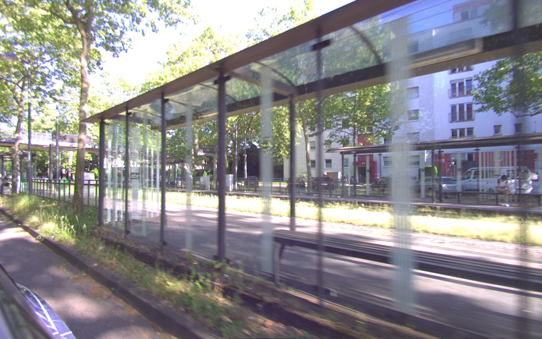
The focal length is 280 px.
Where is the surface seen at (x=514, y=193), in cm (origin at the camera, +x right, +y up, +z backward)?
(912, -90, -1037)

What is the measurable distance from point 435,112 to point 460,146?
2492 cm

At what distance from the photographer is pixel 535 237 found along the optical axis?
5.89 meters

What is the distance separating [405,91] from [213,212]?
384 inches

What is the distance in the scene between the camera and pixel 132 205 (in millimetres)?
6544

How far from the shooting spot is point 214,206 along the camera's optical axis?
12566 millimetres

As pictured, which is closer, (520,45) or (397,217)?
(520,45)

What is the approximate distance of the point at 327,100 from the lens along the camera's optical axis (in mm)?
2396

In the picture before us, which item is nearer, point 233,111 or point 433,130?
point 233,111

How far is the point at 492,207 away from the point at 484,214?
1635mm

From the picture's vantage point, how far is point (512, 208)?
374 inches

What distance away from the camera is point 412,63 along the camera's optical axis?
1.97m

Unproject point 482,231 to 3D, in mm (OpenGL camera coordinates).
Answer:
(5065, -1442, -6612)

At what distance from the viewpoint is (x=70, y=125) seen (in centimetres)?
5830

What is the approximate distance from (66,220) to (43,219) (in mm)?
1456

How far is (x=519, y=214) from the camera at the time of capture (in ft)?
28.0

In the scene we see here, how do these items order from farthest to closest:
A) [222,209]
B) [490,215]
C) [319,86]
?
[222,209] > [490,215] > [319,86]

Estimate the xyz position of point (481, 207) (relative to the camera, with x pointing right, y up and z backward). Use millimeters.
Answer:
(7512, -1316, -9847)

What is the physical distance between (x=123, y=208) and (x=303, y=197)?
9665 mm

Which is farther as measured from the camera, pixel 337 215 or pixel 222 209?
pixel 222 209

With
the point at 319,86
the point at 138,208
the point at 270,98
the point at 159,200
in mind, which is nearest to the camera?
the point at 319,86

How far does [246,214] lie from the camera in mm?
10713

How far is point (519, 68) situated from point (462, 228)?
653 centimetres
